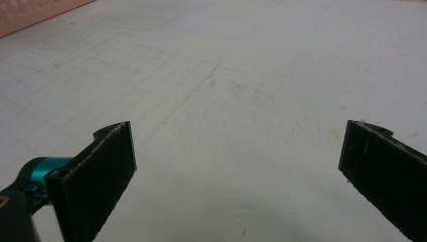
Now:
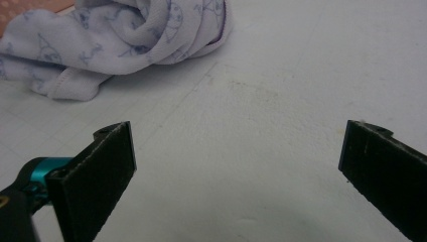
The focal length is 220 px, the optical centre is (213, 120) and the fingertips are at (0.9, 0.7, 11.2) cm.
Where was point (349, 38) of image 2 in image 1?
[343, 47]
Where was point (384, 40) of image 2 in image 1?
[375, 51]
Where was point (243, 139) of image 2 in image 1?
[241, 137]
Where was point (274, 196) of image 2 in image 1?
[270, 189]
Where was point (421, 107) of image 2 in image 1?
[406, 112]
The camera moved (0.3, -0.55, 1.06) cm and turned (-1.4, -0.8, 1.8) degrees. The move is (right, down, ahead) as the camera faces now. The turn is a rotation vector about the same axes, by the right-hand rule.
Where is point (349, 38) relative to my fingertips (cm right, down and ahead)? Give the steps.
Match in image 1: (343, 47)
Lens distortion: small
Corrected for the turn = (343, 47) rotated by (1.4, 0.8, -1.8) degrees = (346, 36)
Shift in x = 346 - 349 = -3 px, too small to triangulate
Depth ≈ 22.9 cm
Right of the camera ≈ 14.4 cm
Down from the camera ≈ -8.6 cm
From the fingertips = (right, down, depth) - fingertips = (14.4, -8.6, 22.9) - (0.9, 0.7, 11.2) = (13.5, -9.3, 11.7) cm
Is that point where the fingertips would close? no
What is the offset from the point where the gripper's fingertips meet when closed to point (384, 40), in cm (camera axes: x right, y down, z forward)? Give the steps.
Match in image 1: (375, 51)
Lens distortion: small
Corrected for the turn = (375, 51) rotated by (1.4, 0.8, -1.8) degrees = (379, 39)
Shift in x = 379 - 384 = -5 px, too small to triangulate
Depth ≈ 22.0 cm
Right of the camera ≈ 17.3 cm
Down from the camera ≈ -8.1 cm
From the fingertips = (right, down, depth) - fingertips = (17.3, -8.1, 22.0) - (0.9, 0.7, 11.2) = (16.4, -8.8, 10.8) cm
Is that point where the fingertips would close? no
